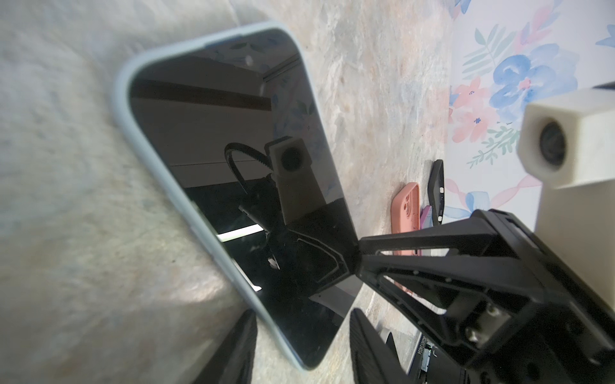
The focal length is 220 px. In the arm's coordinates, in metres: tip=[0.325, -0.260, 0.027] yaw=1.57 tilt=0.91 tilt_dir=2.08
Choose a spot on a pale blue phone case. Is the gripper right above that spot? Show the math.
Pale blue phone case: pixel (186, 213)
Spot straight below the gripper: (277, 308)
Error right in the picture ≈ -0.038 m
Error up in the picture ≈ 0.047 m
Picture right, in the arm's axes = (cos(yaw), sin(yaw)) = (cos(1.57), sin(1.57)) = (0.001, 1.000)
Picture up, in the arm's axes = (-sin(yaw), cos(yaw)) = (-1.000, 0.001)
Move = error right × picture right + error up × picture up = -0.038 × (0.001, 1.000) + 0.047 × (-1.000, 0.001) = (-0.047, -0.038) m
Target = tip + move = (0.325, -0.260) + (-0.047, -0.038) = (0.278, -0.298) m
Length of the move = √((-0.047)² + (-0.038)²) = 0.060 m
Lined up (within 0.02 m)? 0.060 ≥ 0.02, so no
